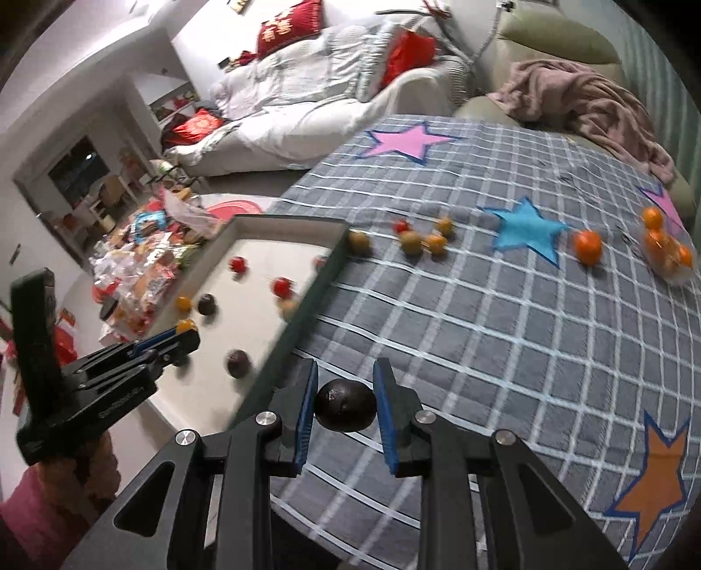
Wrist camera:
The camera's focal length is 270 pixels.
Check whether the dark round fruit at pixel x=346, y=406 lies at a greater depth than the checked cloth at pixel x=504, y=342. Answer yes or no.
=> no
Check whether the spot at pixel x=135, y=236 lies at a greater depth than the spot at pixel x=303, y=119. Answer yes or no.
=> no
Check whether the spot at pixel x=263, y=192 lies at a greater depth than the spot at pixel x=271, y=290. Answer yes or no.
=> yes
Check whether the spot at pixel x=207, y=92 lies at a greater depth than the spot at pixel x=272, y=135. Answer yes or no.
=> yes
